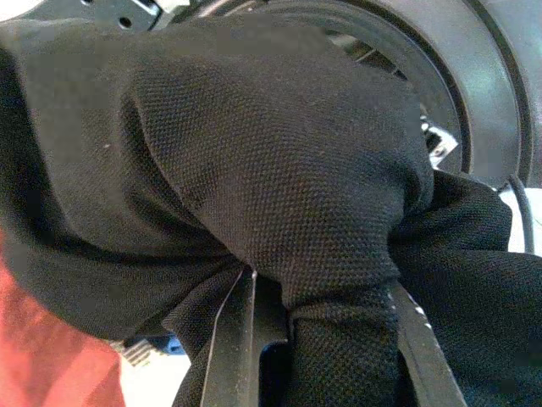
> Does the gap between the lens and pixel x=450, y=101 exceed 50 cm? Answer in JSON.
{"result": false}
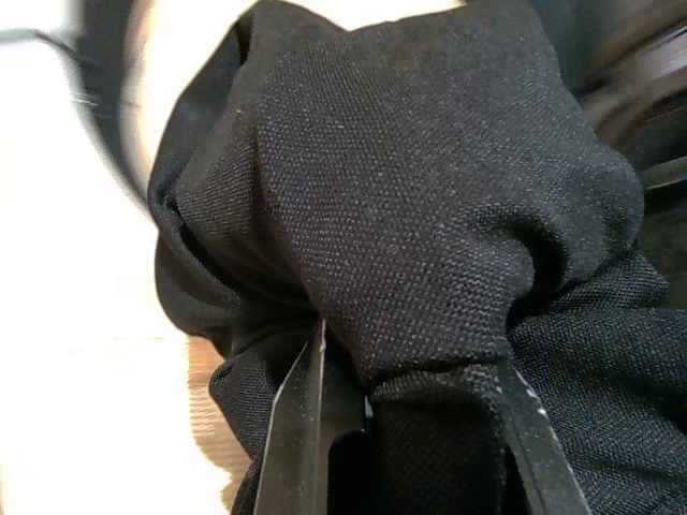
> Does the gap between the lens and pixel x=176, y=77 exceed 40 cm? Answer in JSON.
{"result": false}
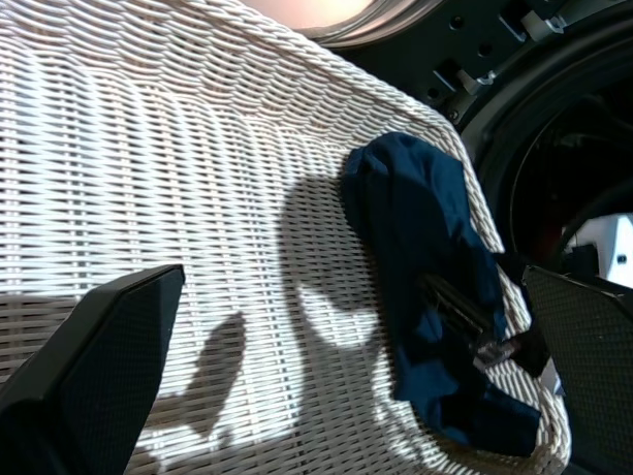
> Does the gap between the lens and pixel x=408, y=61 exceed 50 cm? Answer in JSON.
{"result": false}
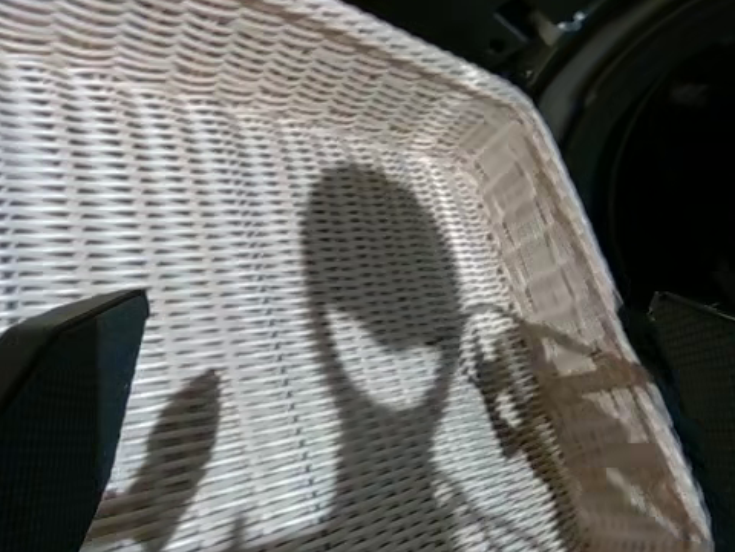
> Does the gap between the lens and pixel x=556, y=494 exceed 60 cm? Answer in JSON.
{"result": false}
